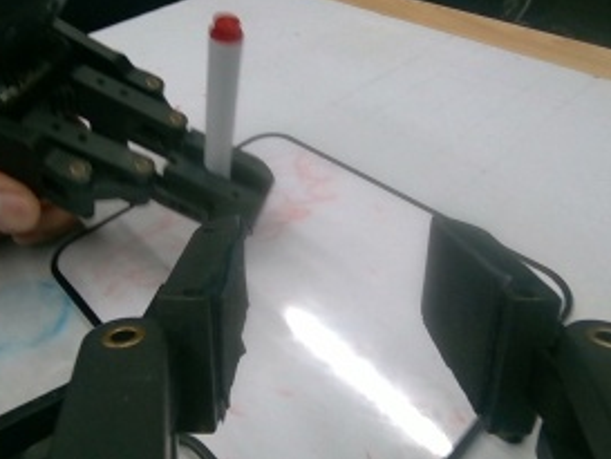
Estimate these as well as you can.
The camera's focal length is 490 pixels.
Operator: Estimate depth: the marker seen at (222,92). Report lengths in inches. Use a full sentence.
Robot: The distance from the camera to the marker seen at (222,92) is 6.7 in.
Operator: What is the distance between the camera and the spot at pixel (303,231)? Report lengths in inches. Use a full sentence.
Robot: Relative to the camera, the spot at pixel (303,231) sits at a depth of 9.8 in.
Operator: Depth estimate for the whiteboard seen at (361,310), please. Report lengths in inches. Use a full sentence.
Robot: The camera depth at the whiteboard seen at (361,310) is 8.3 in.
